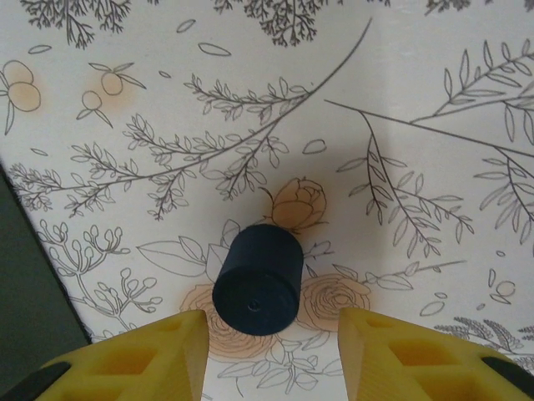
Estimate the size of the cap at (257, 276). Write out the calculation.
Actual size ≈ 3.4 cm
Edges: (251, 334), (264, 224)
Size in the image = √((264 − 251)² + (334 − 224)²) = 111 px
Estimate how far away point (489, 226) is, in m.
0.098
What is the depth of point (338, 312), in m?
0.118
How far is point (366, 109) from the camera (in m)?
0.090
